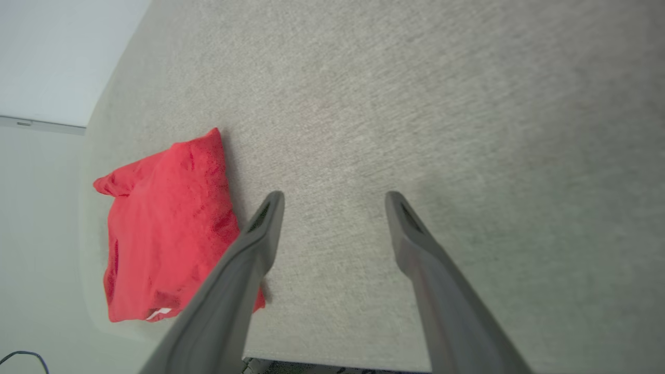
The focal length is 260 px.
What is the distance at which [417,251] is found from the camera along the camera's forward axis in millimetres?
77

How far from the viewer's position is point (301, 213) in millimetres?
164

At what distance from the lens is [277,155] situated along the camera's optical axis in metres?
0.17

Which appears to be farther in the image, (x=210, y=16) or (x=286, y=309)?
(x=210, y=16)

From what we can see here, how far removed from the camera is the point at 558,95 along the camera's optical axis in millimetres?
96

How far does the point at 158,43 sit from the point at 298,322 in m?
0.36

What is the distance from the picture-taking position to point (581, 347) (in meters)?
0.09

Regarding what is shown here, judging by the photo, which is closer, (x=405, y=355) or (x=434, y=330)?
(x=434, y=330)

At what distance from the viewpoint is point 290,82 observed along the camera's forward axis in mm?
167

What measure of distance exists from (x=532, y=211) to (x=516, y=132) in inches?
1.32

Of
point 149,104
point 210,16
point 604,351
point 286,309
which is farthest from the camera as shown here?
point 149,104

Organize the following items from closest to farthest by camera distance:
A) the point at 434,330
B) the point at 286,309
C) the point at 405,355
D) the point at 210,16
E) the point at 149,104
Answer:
the point at 434,330 → the point at 405,355 → the point at 286,309 → the point at 210,16 → the point at 149,104

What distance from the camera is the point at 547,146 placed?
0.10m

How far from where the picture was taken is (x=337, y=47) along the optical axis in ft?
0.49

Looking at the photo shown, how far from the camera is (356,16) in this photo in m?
0.14

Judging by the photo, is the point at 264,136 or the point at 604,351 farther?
the point at 264,136

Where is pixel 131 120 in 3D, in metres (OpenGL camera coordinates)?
(-0.267, 0.083, -0.333)

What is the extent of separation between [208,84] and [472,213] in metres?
0.22

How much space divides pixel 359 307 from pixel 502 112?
0.408ft

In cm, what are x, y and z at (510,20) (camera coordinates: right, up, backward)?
(7.6, 6.8, -10.4)

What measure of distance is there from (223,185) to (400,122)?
0.442ft

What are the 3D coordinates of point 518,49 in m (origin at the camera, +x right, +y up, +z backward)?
(0.078, 0.055, -0.103)
